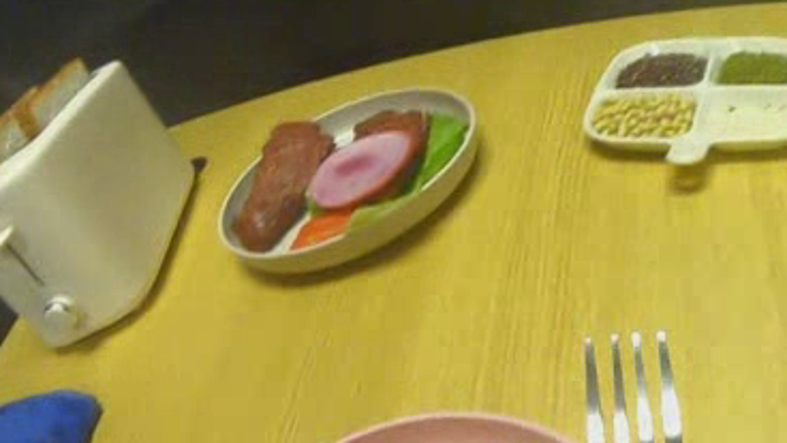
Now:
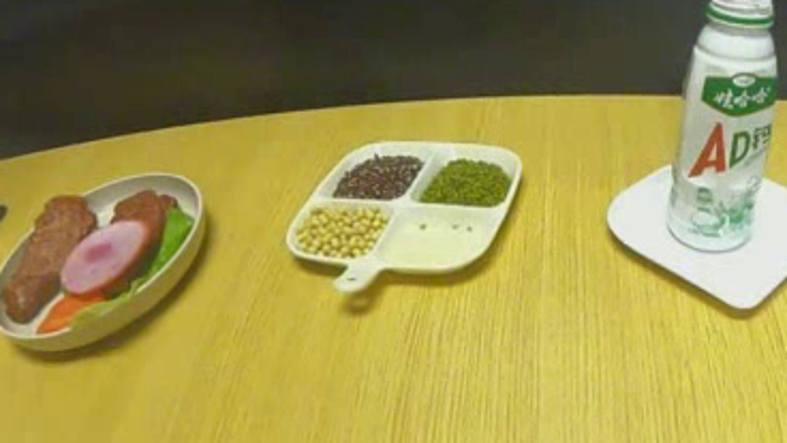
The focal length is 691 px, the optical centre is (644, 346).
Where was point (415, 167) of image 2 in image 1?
[698, 61]
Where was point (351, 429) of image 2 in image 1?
[732, 301]
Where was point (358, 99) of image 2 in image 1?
[596, 17]
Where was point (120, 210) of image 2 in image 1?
[363, 130]
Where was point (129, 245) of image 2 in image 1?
[391, 153]
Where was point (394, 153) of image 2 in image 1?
[667, 50]
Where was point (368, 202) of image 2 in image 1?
[664, 89]
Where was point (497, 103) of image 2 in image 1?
[749, 10]
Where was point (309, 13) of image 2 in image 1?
out of view
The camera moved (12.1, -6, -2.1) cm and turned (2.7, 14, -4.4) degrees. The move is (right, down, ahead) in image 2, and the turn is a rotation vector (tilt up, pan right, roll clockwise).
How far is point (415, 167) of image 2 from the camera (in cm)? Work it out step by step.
Same point in image 1: (698, 61)
Lens distortion: too large to triangulate
Estimated depth ≈ 50.0 cm
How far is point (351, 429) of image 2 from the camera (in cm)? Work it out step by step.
Same point in image 1: (732, 301)
Lens distortion: too large to triangulate
Estimated depth ≈ 34.7 cm
